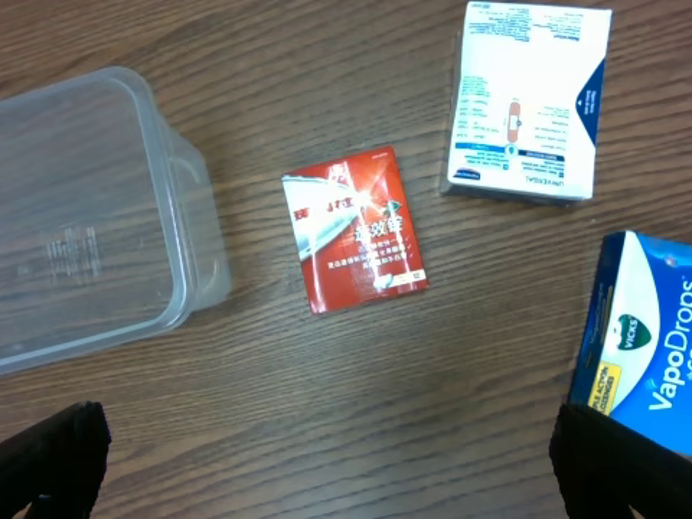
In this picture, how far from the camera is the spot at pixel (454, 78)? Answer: Approx. 0.301 metres.
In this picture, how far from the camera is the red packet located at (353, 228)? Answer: Approx. 0.276 metres.
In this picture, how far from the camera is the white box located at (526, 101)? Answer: Approx. 0.267 metres.
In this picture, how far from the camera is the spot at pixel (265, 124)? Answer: Approx. 0.316 metres.
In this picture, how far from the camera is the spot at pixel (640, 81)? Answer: Approx. 0.296 metres.
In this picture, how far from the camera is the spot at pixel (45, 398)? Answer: Approx. 0.320 metres.
